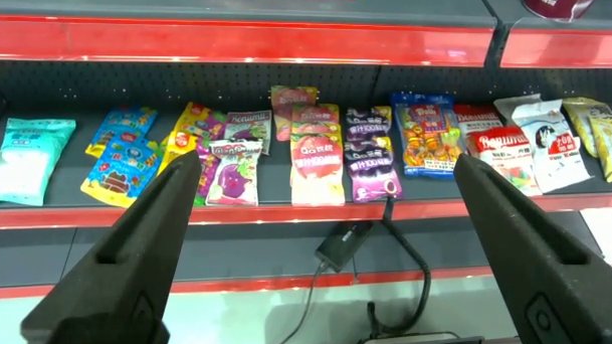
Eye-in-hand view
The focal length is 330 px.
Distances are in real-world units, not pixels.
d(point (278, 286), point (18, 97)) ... 33 in
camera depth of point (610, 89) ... 36 in
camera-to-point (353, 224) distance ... 42 in
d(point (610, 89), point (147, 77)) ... 48 in
